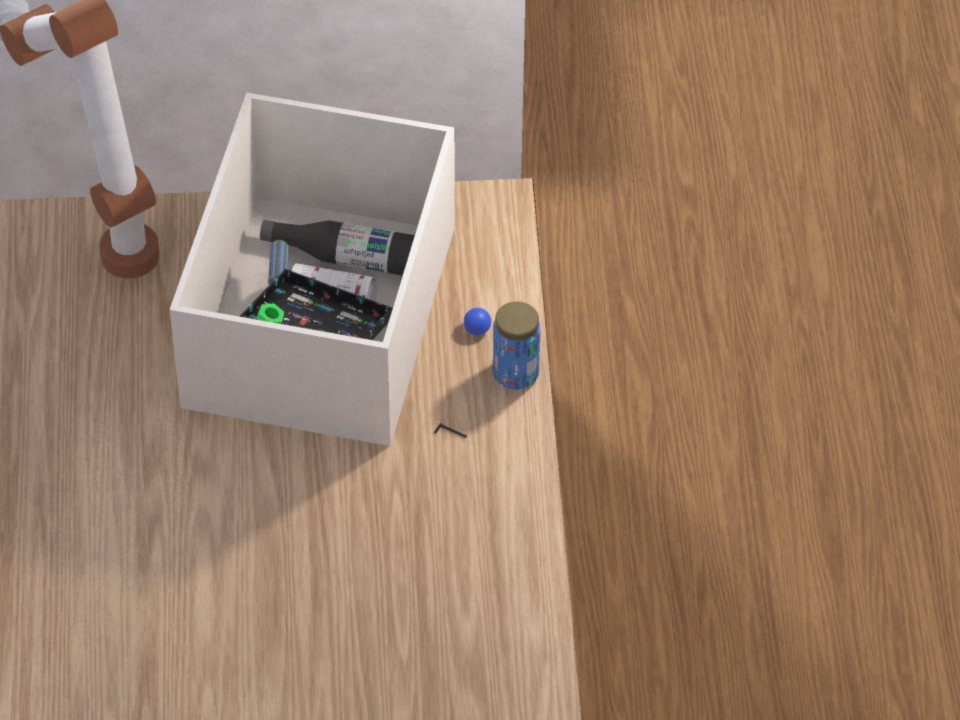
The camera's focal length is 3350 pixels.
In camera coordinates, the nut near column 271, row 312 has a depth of 458 cm.
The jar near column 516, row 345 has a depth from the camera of 459 cm.
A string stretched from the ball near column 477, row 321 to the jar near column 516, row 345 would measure 13 cm.
